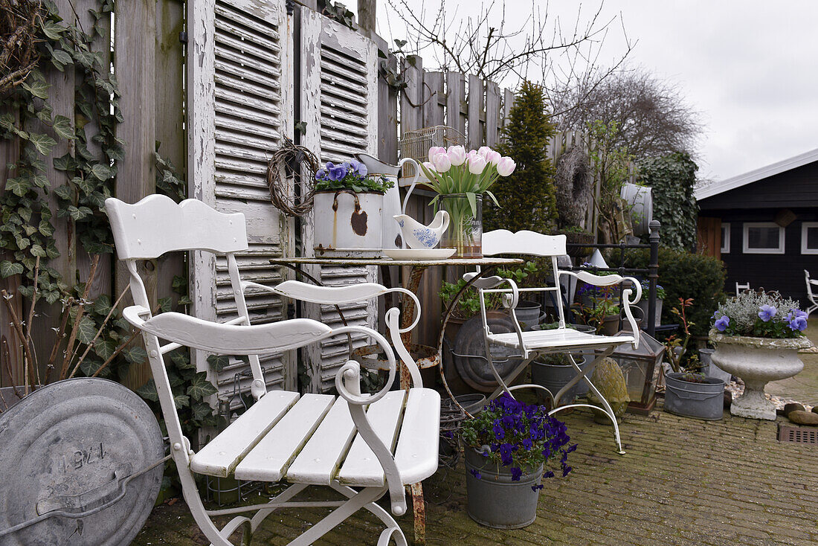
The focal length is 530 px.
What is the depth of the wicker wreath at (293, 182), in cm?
259.8
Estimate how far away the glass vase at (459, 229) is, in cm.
246.1
